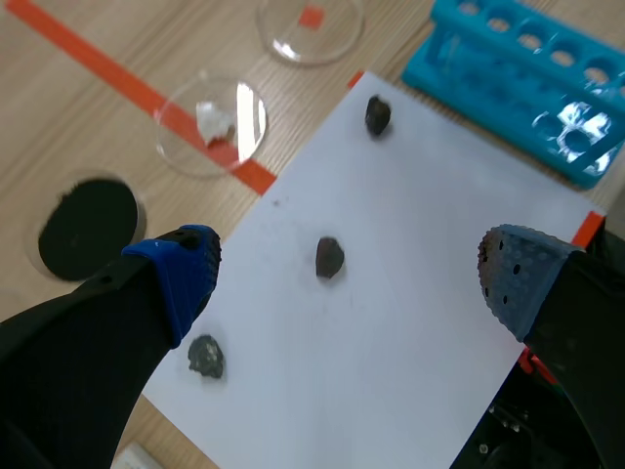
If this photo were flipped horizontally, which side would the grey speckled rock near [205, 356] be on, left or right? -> right
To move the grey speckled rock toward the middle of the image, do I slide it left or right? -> right
